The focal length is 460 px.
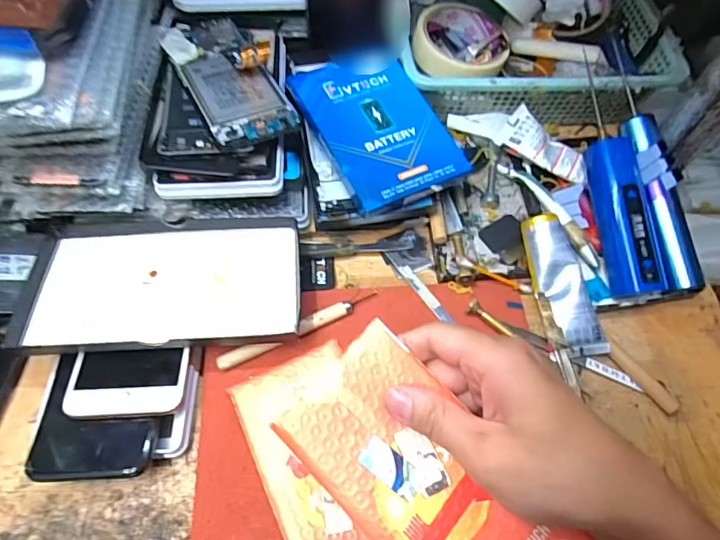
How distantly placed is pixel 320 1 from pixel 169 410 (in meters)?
0.352

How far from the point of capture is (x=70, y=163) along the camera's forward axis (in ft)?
1.107

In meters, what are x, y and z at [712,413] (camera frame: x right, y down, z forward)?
(0.264, 0.108, 0.347)

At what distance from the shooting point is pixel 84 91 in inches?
11.76

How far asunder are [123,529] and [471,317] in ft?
0.934

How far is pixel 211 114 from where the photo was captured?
1.172 ft

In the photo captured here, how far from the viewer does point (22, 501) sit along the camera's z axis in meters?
0.302

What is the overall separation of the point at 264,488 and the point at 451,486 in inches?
4.97

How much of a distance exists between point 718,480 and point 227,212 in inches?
16.59

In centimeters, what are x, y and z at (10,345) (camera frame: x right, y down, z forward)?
(-23.9, 5.2, 31.7)

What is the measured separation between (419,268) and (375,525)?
0.695 ft

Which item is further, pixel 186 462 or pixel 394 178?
pixel 394 178

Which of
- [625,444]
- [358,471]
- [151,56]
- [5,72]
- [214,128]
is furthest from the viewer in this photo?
[151,56]

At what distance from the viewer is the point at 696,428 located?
34.1cm

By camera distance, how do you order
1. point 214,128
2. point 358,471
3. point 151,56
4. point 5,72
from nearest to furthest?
1. point 358,471
2. point 5,72
3. point 214,128
4. point 151,56

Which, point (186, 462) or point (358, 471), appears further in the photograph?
point (186, 462)

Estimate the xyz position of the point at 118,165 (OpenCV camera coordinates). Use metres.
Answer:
(-0.179, -0.077, 0.343)

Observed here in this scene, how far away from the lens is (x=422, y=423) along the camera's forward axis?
0.807 feet

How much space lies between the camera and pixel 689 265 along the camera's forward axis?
0.373 meters

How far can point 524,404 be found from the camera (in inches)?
8.58

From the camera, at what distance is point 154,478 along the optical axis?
31.5 centimetres

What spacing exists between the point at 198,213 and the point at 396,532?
0.287 meters

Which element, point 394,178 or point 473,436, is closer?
point 473,436
